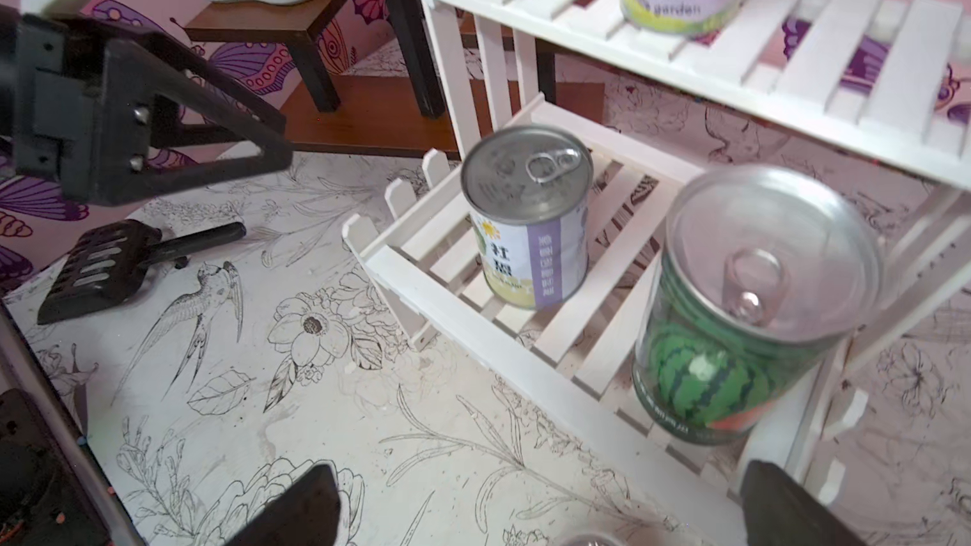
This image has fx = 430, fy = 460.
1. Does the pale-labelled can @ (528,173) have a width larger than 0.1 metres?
No
